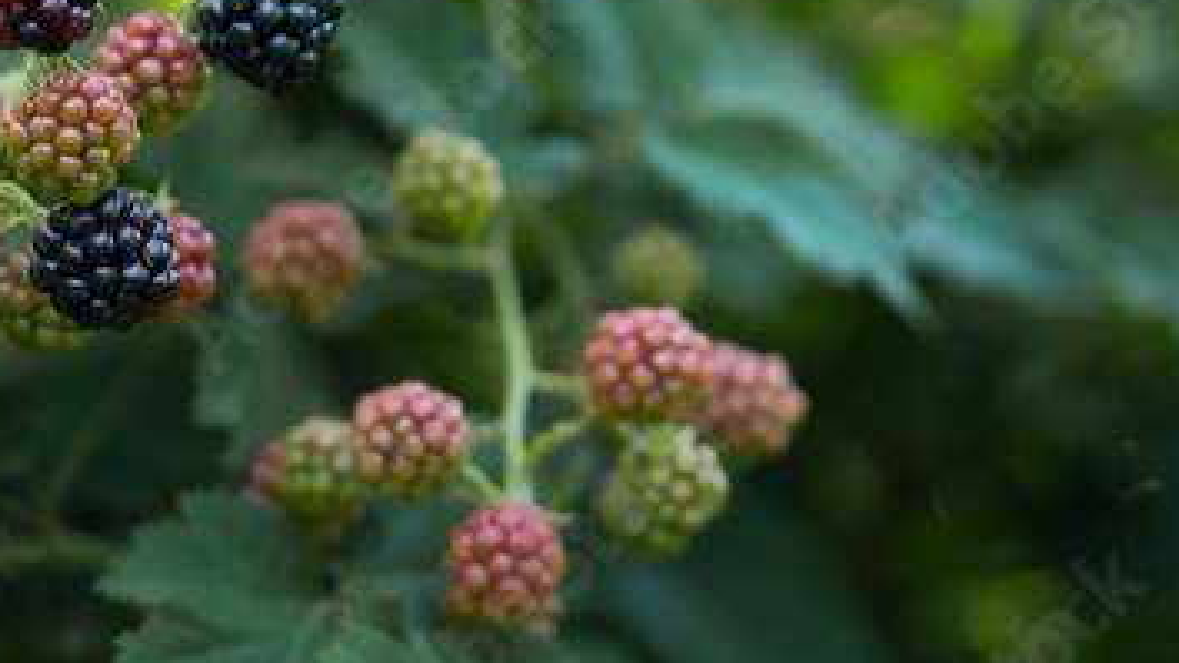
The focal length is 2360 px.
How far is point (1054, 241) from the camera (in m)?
0.473
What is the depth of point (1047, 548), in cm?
49.5
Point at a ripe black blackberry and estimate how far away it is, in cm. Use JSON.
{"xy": [271, 14], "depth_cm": 30.0}
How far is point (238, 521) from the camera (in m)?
0.336
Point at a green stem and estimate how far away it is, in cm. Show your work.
Location: (514, 358)
Edges: (504, 211), (521, 501)
Apparent size = √((521 - 504)² + (501 - 211)²) = 290 px
Actual size ≈ 4.6 cm
Distance from the camera = focal length · actual size / apparent size = 2360 · 4.6 / 290 = 37.4 cm
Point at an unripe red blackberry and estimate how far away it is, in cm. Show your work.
Location: (68, 138)
Edges: (11, 168), (128, 104)
Apparent size = √((128 - 11)² + (168 - 104)²) = 133 px
Actual size ≈ 1.6 cm
Distance from the camera = focal length · actual size / apparent size = 2360 · 1.6 / 133 = 28.4 cm
